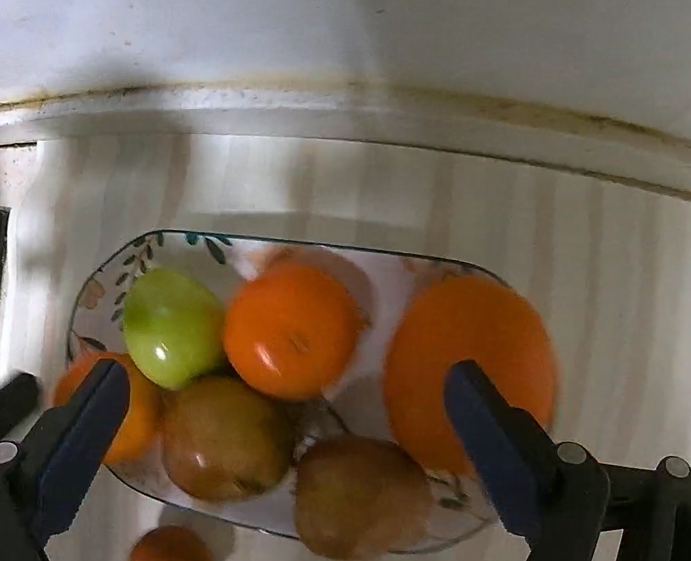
Order the spot at (300, 356) and the spot at (490, 469) by distance to the camera: which is closest?
Answer:
the spot at (490, 469)
From the camera's point of view, is the spot at (268, 4) more than 0.073 m away? Return a boolean.
Answer:
true
The patterned plate at (97, 293) closer than 0.1 m to the lens? Return a boolean. If something is missing from the image, reply 'n/a'.
Answer:
false
